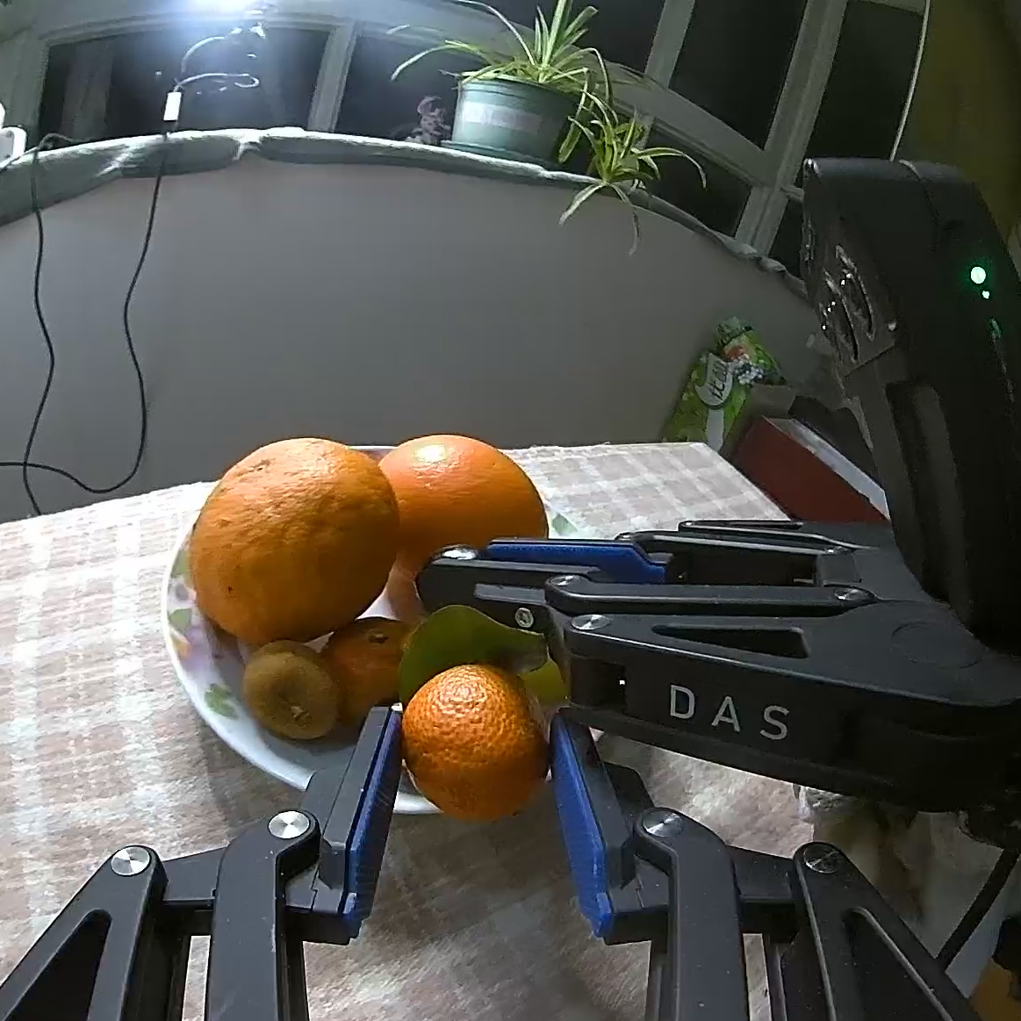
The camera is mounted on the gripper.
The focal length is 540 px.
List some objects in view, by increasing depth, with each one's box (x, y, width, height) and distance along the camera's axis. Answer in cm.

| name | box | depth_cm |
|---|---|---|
| large orange citrus fruit | [402, 665, 146, 155] | 10.8 |
| brown kiwi | [242, 641, 98, 99] | 13.8 |
| large orange citrus fruit | [189, 439, 209, 205] | 14.2 |
| white floral plate | [161, 503, 425, 311] | 15.6 |
| large orange citrus fruit | [381, 435, 167, 140] | 19.1 |
| potted spider plant | [559, 98, 147, 157] | 37.8 |
| green snack bag | [663, 319, 119, 131] | 78.1 |

